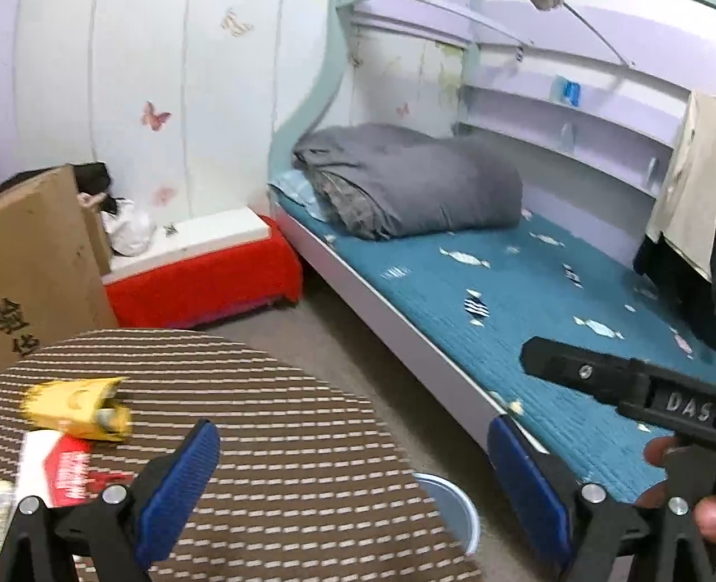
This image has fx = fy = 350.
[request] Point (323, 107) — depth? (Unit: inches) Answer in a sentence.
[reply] The estimated depth of point (323, 107) from the camera is 57.3in.
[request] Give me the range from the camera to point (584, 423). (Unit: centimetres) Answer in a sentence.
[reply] The z-distance from the camera to point (584, 423) is 56.2cm.
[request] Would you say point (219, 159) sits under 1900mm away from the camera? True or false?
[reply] True.
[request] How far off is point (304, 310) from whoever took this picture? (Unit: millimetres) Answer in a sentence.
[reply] Point (304, 310) sits 1539mm from the camera.
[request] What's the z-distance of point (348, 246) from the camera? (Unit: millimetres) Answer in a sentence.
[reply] Looking through the camera, point (348, 246) is about 1142mm away.
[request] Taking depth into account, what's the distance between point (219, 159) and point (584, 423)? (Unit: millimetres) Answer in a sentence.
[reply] distance from point (219, 159) to point (584, 423) is roughly 1587mm
